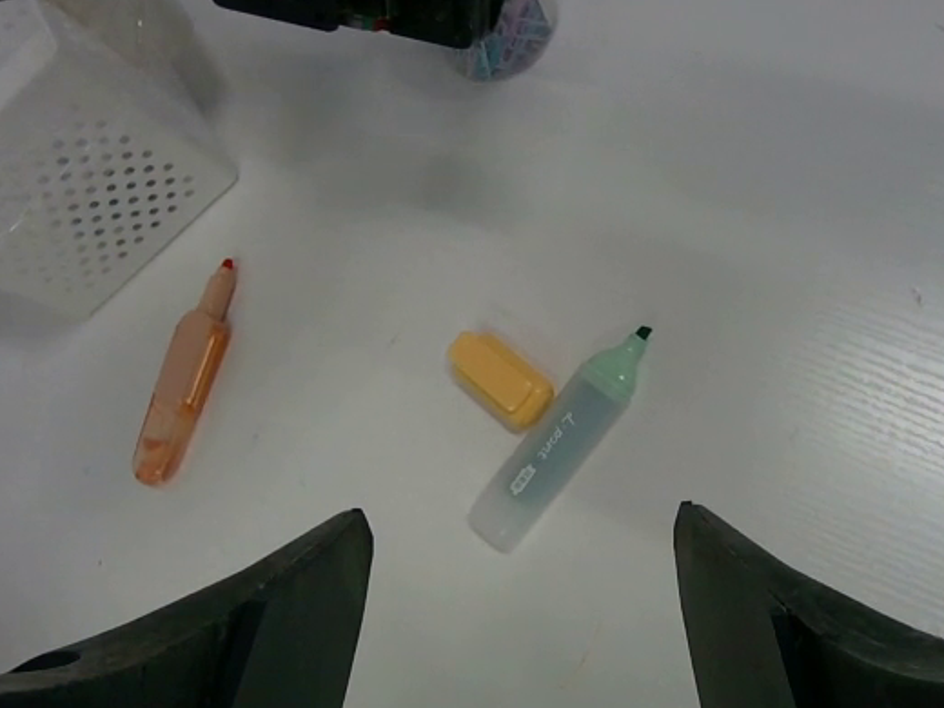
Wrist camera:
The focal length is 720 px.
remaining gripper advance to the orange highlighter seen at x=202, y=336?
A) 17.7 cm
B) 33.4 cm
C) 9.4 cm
A

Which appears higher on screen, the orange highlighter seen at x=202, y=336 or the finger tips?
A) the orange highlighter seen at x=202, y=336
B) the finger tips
A

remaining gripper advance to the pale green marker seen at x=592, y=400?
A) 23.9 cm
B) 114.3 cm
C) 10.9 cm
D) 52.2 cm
C

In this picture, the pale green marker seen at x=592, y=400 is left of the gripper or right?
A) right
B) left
A

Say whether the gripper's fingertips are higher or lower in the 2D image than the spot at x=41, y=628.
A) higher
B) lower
A

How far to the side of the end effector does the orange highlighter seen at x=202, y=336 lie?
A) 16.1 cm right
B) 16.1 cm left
B

